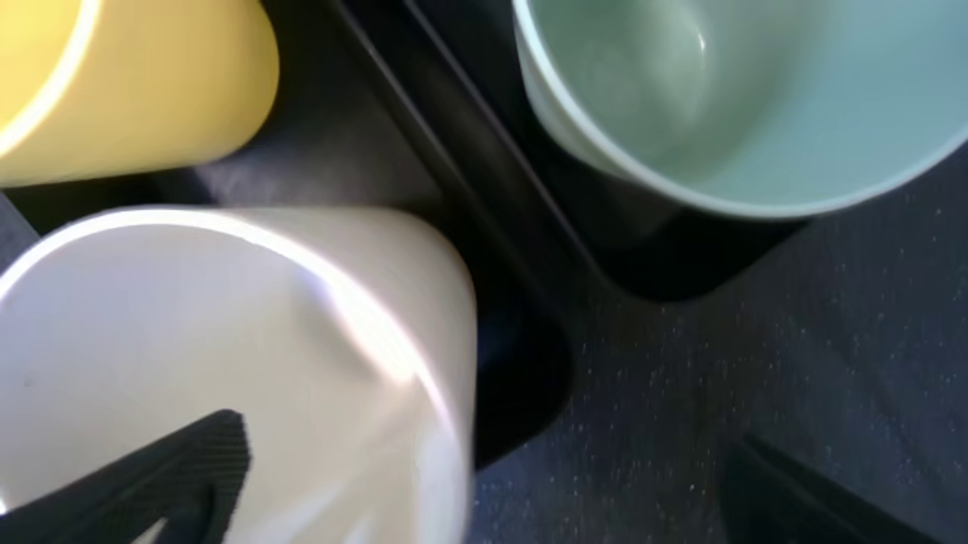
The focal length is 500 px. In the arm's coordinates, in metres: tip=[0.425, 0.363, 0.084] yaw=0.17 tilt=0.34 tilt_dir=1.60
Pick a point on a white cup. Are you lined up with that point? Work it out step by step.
White cup: at (277, 315)
Where the gripper would land: (475, 353)
Offset right in the picture ≈ -0.060 m
Offset up in the picture ≈ 0.013 m
Picture right, in the arm's axes = (cos(yaw), sin(yaw)) = (cos(0.17), sin(0.17)) = (0.986, 0.169)
Picture up, in the arm's axes = (-sin(yaw), cos(yaw)) = (-0.169, 0.986)
Move = offset right × picture right + offset up × picture up = -0.060 × (0.986, 0.169) + 0.013 × (-0.169, 0.986) = (-0.061, 0.003) m
New position = tip + move = (0.425, 0.363) + (-0.061, 0.003) = (0.364, 0.366) m
Distance to move = √((-0.061)² + 0.003²) = 0.061 m
Lined up (within 0.02 m)? 0.061 ≥ 0.02, so no
